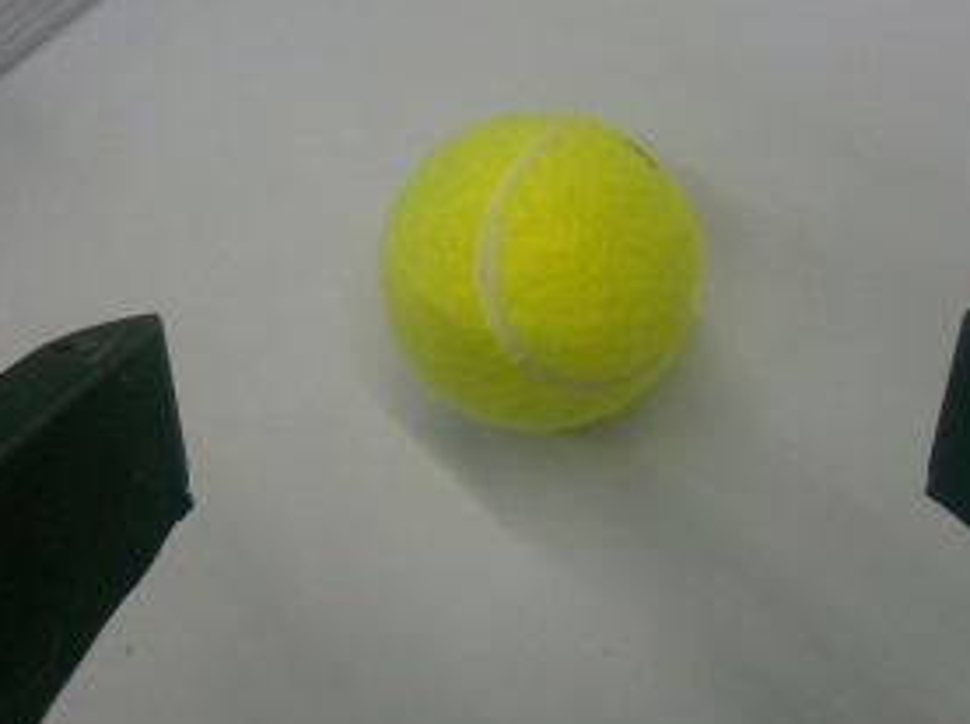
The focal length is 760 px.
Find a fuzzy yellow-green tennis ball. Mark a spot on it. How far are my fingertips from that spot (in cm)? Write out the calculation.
Where the fingertips would meet: pixel (563, 397), depth ≈ 11.2 cm
Fuzzy yellow-green tennis ball: pixel (537, 239), depth ≈ 13.1 cm
Forward = object depth − fingertip depth = 13.1 − 11.2 = 1.9 cm
Right of the fingertips ≈ -0.3 cm
Down from the fingertips ≈ -2.6 cm
Straight-line distance = √(forward² + right² + down²) = √(1.9² + (-0.3)² + (-2.6)²) = 3.2 cm
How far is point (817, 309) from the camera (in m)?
0.179
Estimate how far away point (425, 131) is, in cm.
23.6
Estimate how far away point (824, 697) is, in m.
0.143
